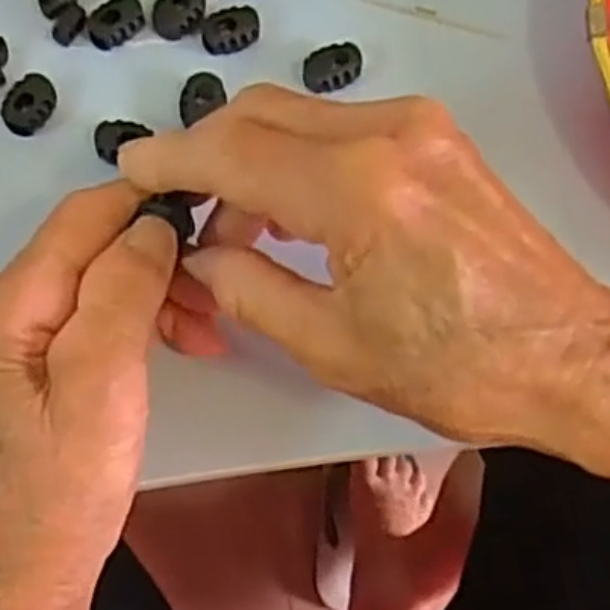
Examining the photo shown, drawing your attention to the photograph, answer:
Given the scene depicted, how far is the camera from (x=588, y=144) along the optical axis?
35.0 centimetres

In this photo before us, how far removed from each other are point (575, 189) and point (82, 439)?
204mm

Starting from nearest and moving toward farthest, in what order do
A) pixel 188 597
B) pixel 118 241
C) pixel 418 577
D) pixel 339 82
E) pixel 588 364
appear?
pixel 588 364, pixel 118 241, pixel 339 82, pixel 418 577, pixel 188 597

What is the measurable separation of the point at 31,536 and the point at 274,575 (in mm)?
786

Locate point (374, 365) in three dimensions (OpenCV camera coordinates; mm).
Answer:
(17, 15, 233)

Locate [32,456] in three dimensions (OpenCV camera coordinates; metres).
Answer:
(-0.071, 0.040, 0.243)

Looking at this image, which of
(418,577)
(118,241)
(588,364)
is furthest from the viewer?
(418,577)

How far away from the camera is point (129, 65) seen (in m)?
0.35

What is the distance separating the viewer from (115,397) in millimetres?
250

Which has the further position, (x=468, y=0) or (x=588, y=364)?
(x=468, y=0)

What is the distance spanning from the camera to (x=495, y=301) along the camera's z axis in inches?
8.81

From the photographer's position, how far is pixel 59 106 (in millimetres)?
338

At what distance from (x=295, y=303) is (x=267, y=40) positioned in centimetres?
14.1

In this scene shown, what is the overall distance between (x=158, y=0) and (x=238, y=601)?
75.5 centimetres

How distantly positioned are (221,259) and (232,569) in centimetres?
77.7

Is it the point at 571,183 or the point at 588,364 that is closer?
the point at 588,364

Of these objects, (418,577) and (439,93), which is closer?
(439,93)

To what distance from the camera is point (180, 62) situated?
1.138ft

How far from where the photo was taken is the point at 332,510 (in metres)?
0.99

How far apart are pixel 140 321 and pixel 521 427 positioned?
0.344 ft

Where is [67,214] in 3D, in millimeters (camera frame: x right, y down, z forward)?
(-69, -26, 271)

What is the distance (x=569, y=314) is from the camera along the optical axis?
230mm

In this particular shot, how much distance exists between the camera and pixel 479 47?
36.1 centimetres
